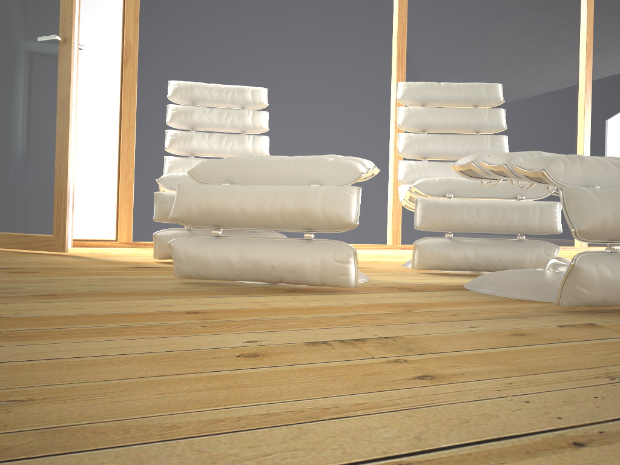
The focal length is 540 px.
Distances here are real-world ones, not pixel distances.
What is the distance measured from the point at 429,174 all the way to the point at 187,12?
6.13 feet

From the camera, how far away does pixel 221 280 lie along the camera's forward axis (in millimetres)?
1576

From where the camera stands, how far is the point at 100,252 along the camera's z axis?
2797 millimetres

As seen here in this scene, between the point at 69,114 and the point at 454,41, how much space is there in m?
2.91

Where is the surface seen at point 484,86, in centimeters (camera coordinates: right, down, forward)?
(93, -69, 286)

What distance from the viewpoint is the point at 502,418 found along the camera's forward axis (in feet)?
1.85

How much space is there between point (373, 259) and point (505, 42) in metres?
2.53

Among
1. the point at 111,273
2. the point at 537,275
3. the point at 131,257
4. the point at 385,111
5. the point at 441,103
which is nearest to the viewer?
the point at 537,275

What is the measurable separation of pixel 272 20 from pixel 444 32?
1.39 meters

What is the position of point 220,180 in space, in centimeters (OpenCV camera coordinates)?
(-28, -11, 168)

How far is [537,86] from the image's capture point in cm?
446

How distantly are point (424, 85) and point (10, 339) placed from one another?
2.46m

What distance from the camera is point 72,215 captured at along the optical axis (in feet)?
8.36

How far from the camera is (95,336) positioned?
0.88 metres

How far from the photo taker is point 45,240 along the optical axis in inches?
99.7

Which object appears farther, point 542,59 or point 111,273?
point 542,59

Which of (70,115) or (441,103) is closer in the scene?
(70,115)

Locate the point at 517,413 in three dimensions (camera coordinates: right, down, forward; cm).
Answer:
(23, 21, 58)

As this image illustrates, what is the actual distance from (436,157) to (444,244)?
2.62ft

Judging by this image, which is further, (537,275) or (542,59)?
(542,59)

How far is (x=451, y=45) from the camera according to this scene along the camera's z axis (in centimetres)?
413

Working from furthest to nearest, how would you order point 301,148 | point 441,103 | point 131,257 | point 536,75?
point 536,75, point 301,148, point 441,103, point 131,257

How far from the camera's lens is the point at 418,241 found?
83.7 inches
